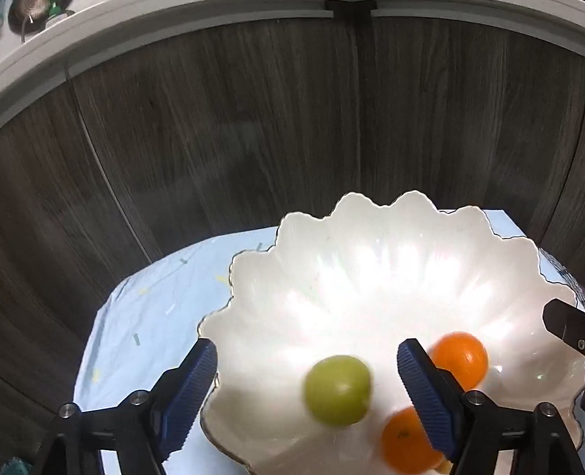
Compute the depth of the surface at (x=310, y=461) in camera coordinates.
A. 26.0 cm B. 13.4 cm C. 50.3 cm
B.
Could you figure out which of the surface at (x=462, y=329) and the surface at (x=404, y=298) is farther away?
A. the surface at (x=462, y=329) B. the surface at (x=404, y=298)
B.
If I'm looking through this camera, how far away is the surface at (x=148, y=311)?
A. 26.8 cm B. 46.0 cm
A.
